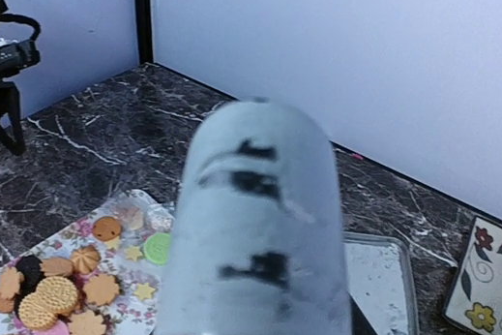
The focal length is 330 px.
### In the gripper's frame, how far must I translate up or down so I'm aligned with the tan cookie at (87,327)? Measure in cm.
It's 22.2 cm down in the gripper's frame.

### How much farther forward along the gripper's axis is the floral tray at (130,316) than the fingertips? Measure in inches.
I'd say 4.6 in.

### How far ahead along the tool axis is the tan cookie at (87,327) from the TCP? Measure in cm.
8.5 cm ahead.

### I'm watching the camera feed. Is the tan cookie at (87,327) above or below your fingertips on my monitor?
The tan cookie at (87,327) appears below the fingertips in the picture.

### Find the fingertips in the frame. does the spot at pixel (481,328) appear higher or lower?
The spot at pixel (481,328) is lower in the frame.

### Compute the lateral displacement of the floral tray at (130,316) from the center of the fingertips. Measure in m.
Probably 0.145 m to the left.

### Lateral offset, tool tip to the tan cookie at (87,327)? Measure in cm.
18.3 cm to the left, approximately.

